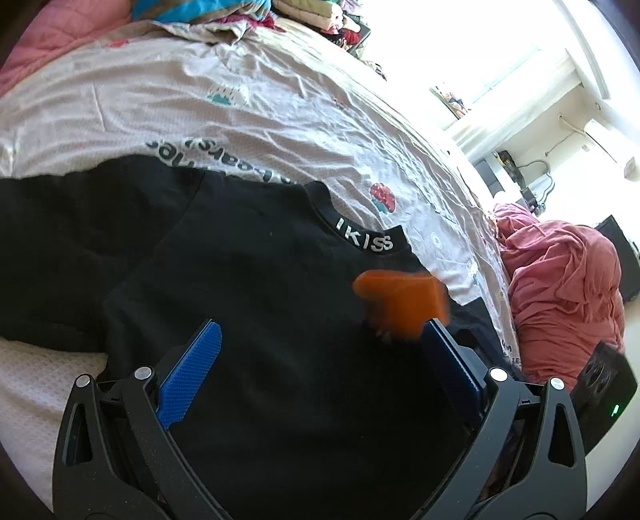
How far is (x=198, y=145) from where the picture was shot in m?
0.207

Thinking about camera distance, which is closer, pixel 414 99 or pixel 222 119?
pixel 222 119

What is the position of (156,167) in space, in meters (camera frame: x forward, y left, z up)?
(0.158, 0.131, 0.070)

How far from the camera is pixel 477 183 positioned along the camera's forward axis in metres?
1.222

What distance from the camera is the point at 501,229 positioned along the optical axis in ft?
2.913

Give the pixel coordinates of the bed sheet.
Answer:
[240, 116]

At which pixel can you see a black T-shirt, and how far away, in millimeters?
(248, 280), 178 millimeters

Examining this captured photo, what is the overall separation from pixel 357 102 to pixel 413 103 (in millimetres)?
2300

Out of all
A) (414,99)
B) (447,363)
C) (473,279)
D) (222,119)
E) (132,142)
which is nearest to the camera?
(447,363)

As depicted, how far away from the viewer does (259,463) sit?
0.349ft

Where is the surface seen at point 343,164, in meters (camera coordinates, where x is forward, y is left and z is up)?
(0.354, -0.035, 0.138)

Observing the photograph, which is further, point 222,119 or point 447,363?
point 222,119

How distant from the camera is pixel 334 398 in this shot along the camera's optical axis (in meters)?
0.169

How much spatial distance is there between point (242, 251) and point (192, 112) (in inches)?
7.64

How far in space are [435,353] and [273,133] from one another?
285 mm

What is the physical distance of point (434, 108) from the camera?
219.2 centimetres

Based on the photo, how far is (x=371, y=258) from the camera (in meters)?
0.282

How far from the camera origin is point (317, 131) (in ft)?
1.185

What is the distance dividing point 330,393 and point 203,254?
14.1cm
